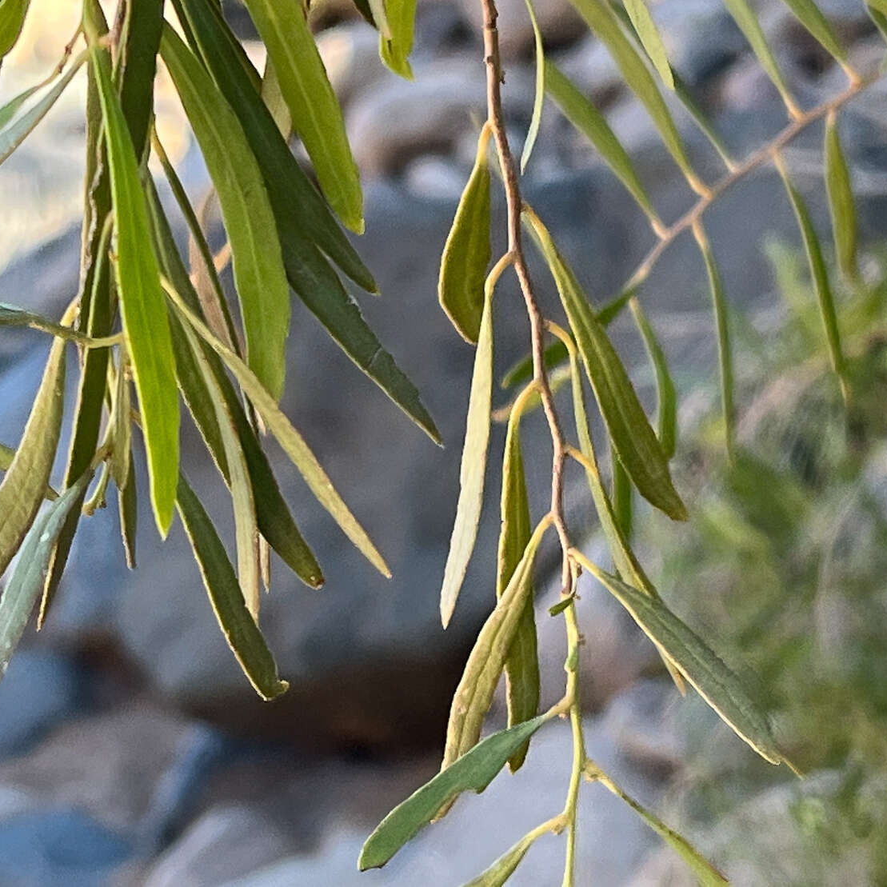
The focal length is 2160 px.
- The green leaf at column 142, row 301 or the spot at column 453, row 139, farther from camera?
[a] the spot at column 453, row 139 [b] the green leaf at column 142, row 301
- [a] the spot at column 453, row 139
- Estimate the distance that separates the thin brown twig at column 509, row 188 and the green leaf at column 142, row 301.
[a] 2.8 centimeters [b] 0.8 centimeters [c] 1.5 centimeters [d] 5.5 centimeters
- [d] 5.5 centimeters
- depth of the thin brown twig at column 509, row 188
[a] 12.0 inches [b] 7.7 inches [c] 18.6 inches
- [a] 12.0 inches
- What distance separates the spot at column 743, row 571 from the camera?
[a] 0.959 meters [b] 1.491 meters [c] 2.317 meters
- [a] 0.959 meters
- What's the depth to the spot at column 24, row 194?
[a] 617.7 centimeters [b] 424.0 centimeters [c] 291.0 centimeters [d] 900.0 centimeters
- [c] 291.0 centimeters
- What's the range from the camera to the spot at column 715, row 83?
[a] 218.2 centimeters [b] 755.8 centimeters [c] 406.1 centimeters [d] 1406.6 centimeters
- [a] 218.2 centimeters
